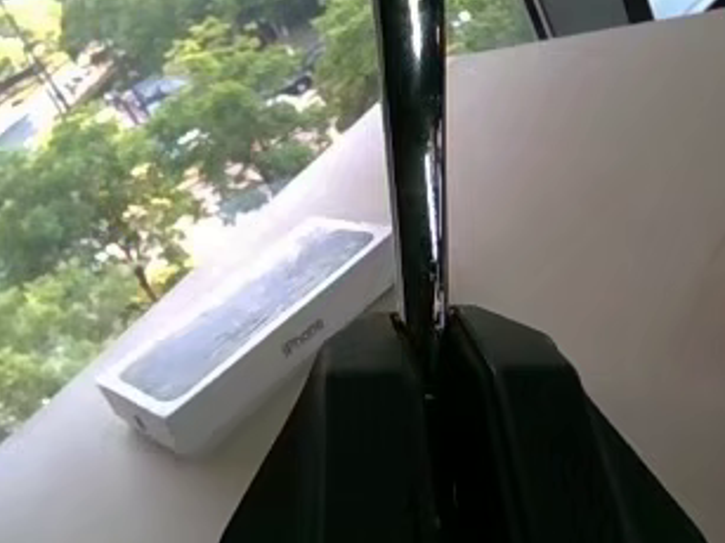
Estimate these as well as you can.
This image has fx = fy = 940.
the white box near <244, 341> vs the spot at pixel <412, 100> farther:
The white box near <244, 341>
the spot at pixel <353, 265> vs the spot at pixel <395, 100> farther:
The spot at pixel <353, 265>
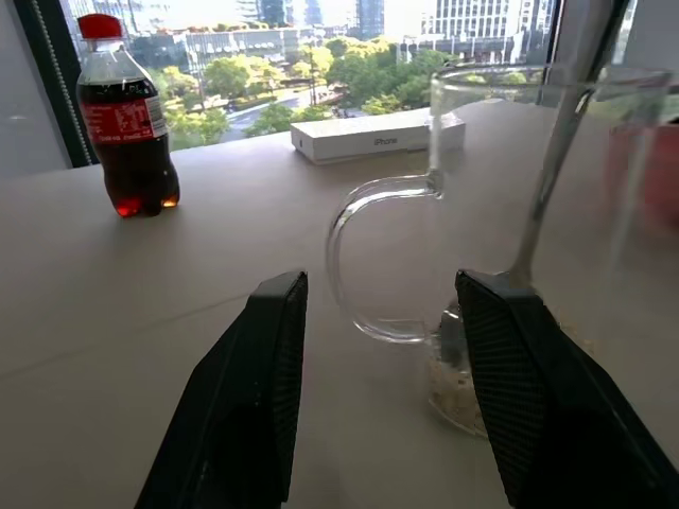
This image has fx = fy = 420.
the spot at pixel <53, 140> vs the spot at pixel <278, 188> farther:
The spot at pixel <53, 140>
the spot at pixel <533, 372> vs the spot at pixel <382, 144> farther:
The spot at pixel <382, 144>
